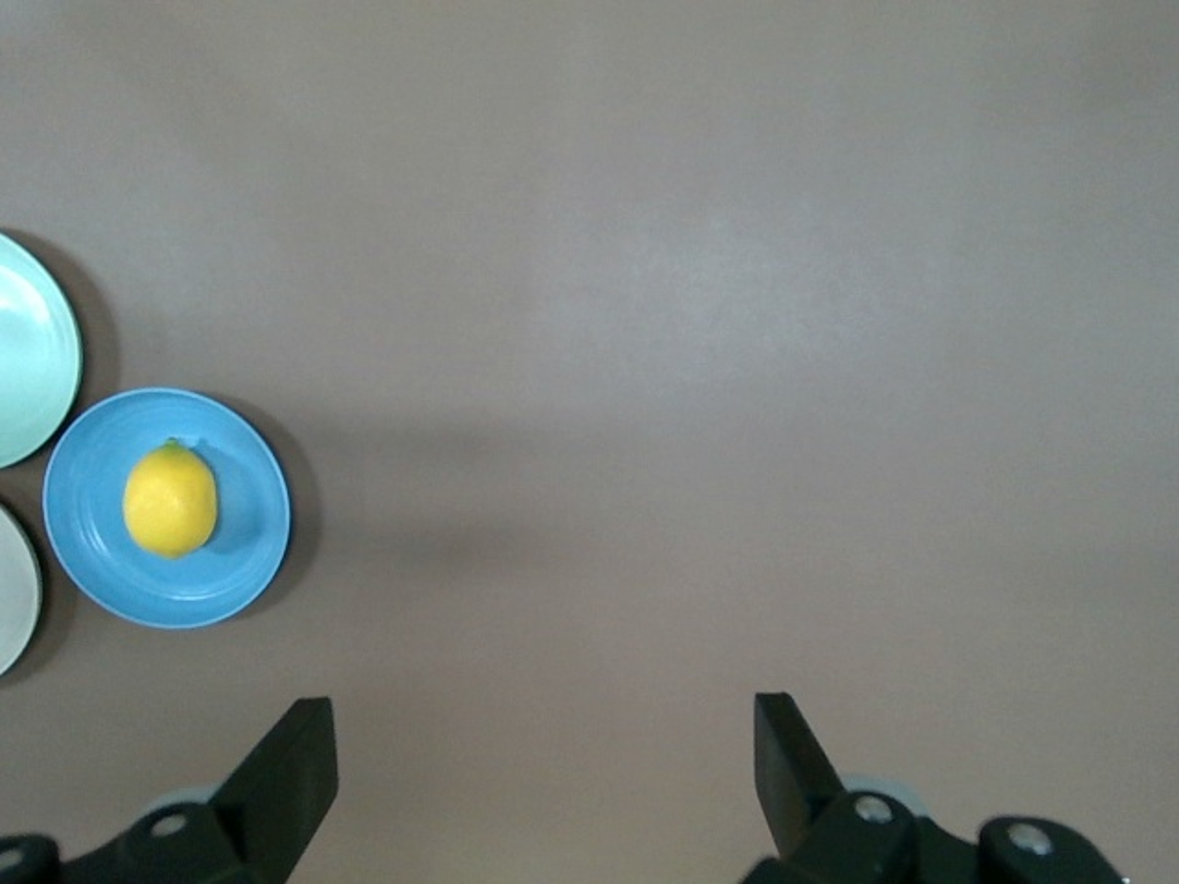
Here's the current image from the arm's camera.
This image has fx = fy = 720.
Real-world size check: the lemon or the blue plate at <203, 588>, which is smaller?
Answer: The lemon
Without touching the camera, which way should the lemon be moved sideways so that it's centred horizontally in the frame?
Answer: Right
